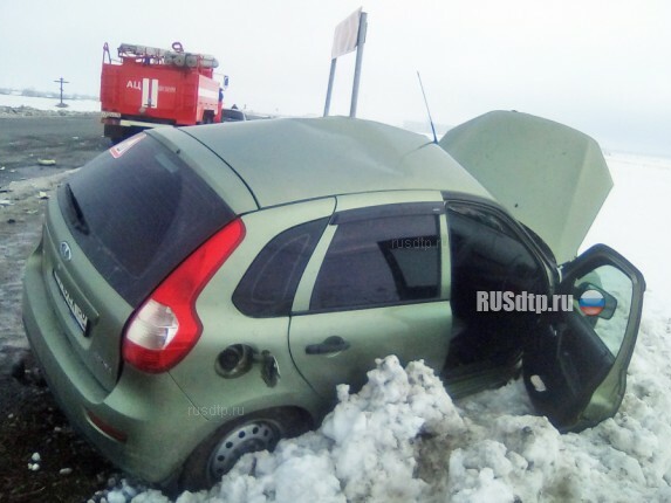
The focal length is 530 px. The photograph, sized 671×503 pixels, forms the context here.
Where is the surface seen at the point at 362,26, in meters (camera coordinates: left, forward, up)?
(-0.29, 5.78, 2.45)

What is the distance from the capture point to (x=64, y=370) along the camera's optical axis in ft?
7.94

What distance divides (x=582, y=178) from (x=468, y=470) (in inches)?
130

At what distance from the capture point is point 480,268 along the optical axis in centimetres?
372

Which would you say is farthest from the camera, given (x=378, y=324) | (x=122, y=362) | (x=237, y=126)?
(x=237, y=126)

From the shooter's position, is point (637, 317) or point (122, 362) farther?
point (637, 317)

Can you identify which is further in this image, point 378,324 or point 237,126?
point 237,126

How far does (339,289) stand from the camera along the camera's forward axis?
2.54 meters

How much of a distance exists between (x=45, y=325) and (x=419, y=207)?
1.95 metres

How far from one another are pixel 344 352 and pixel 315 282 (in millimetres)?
389

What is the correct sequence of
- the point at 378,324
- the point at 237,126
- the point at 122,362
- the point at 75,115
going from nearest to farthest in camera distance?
the point at 122,362 → the point at 378,324 → the point at 237,126 → the point at 75,115

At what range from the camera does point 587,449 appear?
10.1ft

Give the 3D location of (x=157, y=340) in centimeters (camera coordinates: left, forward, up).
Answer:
(71, 215, -36)

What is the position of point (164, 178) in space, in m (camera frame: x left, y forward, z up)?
(0.81, 2.55, 0.35)

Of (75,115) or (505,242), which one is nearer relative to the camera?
(505,242)

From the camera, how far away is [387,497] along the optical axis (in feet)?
7.72

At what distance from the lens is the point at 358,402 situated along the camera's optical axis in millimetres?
2568

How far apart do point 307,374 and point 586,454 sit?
5.54 feet

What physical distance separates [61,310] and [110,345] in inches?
20.5

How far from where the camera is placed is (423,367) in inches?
106

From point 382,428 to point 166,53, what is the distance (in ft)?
43.2

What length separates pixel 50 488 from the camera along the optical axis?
2572mm

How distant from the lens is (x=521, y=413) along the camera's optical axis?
11.0 ft
